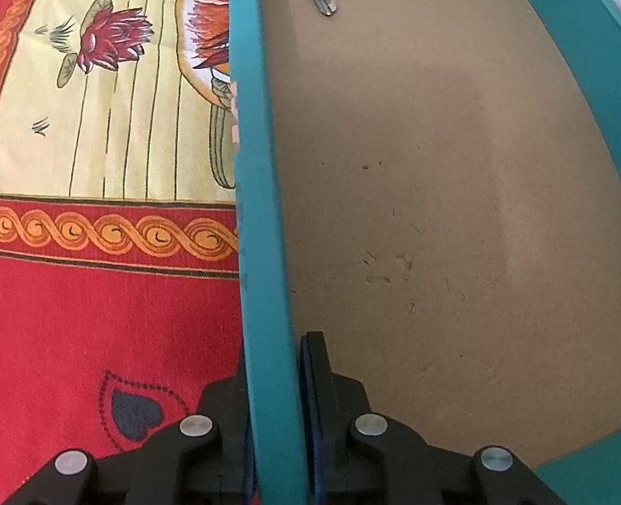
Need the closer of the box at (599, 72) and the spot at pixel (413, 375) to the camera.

spot at pixel (413, 375)

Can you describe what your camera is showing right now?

My gripper's black fingers are on either side of the wall of a teal box with a plain brown bottom, which sits on a red and yellow patterned cloth.

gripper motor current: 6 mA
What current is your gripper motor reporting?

My gripper motor is reporting 6 mA.

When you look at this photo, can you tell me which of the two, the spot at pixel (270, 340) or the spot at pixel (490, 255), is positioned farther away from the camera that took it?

spot at pixel (490, 255)

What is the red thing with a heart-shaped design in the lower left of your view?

It is a patterned cloth.

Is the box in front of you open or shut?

Open

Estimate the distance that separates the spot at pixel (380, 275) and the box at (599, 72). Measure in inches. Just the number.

6.5

